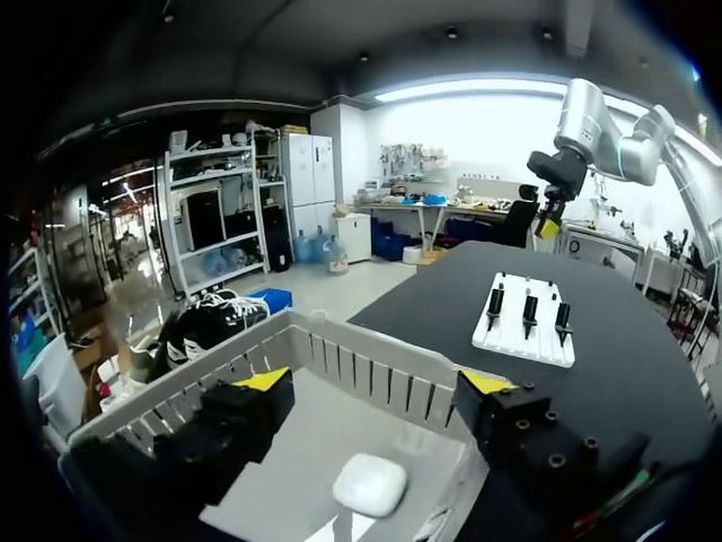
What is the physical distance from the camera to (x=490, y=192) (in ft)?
9.265

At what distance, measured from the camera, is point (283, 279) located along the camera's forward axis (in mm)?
2741

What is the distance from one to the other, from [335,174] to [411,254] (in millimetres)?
1855

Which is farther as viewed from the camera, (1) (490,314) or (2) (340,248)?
(2) (340,248)

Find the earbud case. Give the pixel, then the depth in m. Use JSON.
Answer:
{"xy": [371, 483], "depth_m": 0.127}

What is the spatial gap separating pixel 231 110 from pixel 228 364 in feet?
13.534

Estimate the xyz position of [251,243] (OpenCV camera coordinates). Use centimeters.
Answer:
(-166.8, -54.0, 279.5)

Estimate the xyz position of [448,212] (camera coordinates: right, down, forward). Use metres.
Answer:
(0.949, -0.956, 2.994)

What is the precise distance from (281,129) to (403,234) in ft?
8.060

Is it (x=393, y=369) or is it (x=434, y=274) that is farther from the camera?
(x=434, y=274)

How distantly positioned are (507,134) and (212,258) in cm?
418.3

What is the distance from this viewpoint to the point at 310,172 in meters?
3.113

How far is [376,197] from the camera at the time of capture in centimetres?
340.5

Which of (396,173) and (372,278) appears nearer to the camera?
(372,278)

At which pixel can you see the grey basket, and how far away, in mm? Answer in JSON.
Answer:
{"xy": [339, 359], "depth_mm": 235}

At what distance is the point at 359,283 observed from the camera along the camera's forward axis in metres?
2.490

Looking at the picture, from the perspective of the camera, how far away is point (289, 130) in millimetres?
2733

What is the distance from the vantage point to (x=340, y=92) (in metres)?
2.904

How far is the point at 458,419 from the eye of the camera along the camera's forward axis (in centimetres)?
16.9
